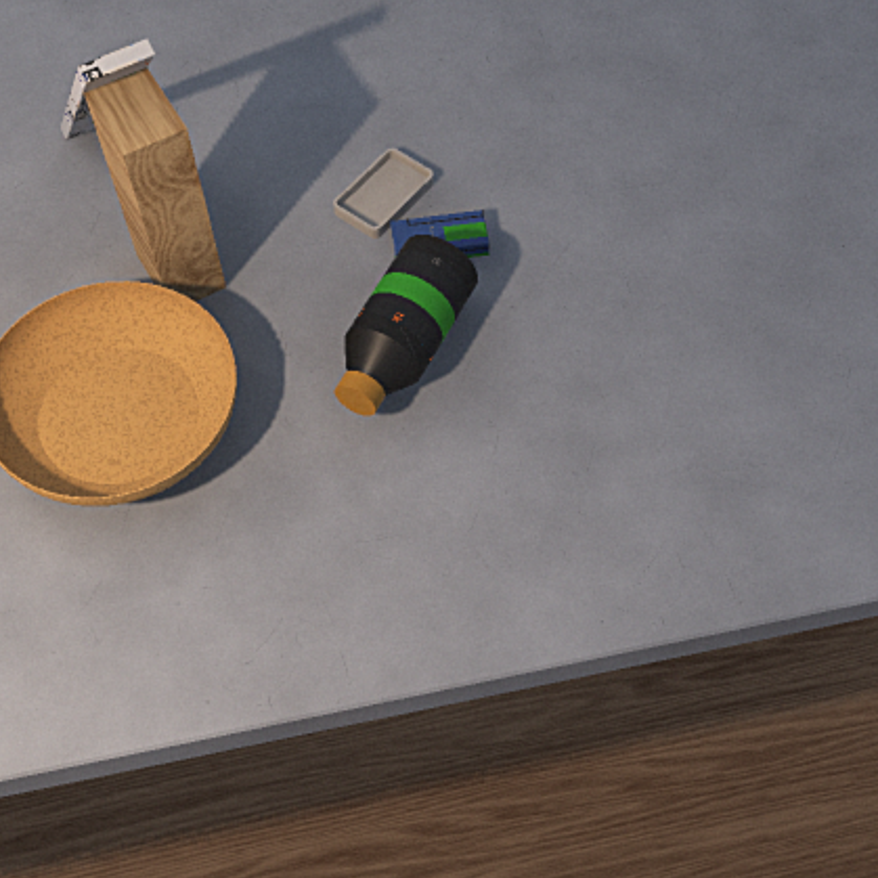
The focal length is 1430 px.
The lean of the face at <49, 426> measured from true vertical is 89°.
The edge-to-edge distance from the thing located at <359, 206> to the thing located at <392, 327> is 4.1 centimetres.
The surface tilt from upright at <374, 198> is 90°.
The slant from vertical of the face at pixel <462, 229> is 90°.
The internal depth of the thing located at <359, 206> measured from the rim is 0.8 centimetres.
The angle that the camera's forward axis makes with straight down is 31°.
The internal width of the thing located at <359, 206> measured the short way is 3.8 centimetres.
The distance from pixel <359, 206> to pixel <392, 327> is 15.7 centimetres.
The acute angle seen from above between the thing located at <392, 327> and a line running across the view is 63°.
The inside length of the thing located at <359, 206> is 6.4 centimetres.
